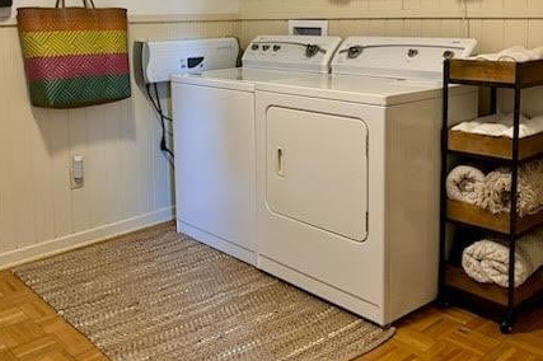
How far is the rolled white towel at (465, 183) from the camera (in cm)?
243.4
